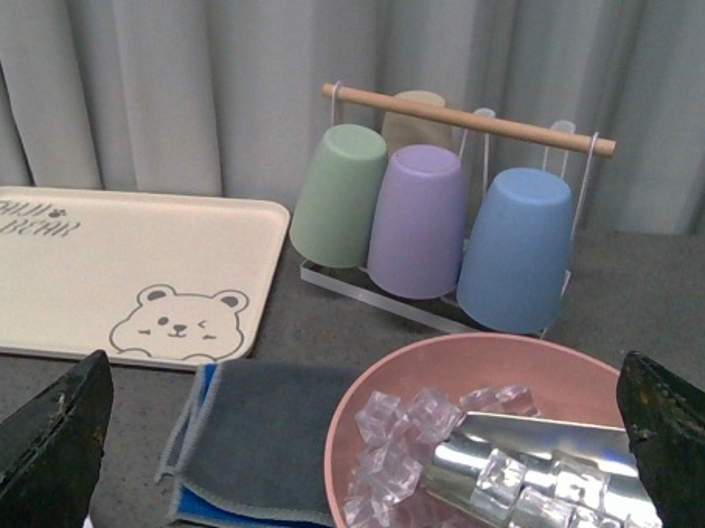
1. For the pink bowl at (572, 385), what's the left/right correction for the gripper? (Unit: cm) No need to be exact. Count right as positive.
+15
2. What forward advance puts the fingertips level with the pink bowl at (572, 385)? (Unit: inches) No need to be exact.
8
